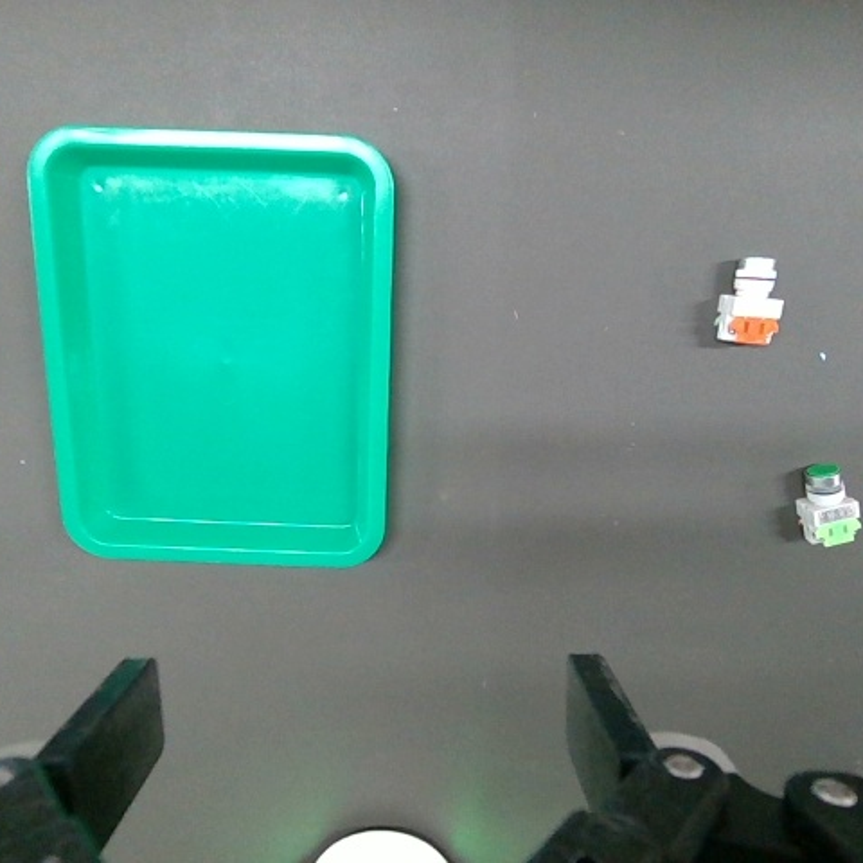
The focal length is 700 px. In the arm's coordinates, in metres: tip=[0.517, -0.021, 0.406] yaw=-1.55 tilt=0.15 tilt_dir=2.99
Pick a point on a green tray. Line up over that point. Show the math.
Green tray: pixel (214, 265)
Going straight down, the gripper lands at: (409, 398)
Offset right in the image ≈ -0.149 m
Offset up in the image ≈ 0.108 m
Image right, in the arm's axes = (cos(yaw), sin(yaw)) = (cos(-1.55), sin(-1.55)) = (0.021, -1.000)
Image up, in the arm's axes = (-sin(yaw), cos(yaw)) = (1.000, 0.021)
Move = offset right × image right + offset up × image up = -0.149 × (0.021, -1.000) + 0.108 × (1.000, 0.021) = (0.105, 0.151) m
Target = tip + move = (0.517, -0.021) + (0.105, 0.151) = (0.622, 0.130) m
Distance to move = √(0.105² + 0.151²) = 0.184 m
Already lined up (within 0.02 m)? 0.184 ≥ 0.02, so no
